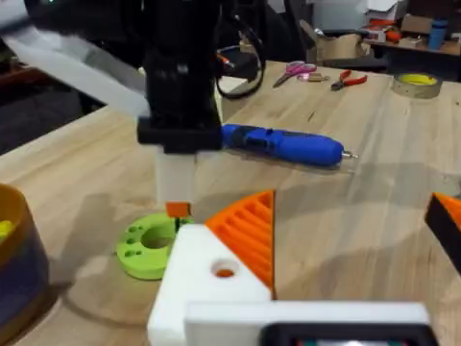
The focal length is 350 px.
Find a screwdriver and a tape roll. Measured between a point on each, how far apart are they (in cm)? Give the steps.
Screwdriver: at (297, 147), depth ≈ 52.1 cm
Tape roll: at (417, 86), depth ≈ 75.7 cm
Offset in the image plane ≈ 31.8 cm
Depth offset = 75.7 − 52.1 = 23.6 cm
Total distance = √(offset in the image plane² + depth offset²) = √(31.8² + 23.6²) = 39.6 cm
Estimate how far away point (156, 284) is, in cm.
35.3
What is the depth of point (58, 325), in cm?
31.5
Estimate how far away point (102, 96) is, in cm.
27.1
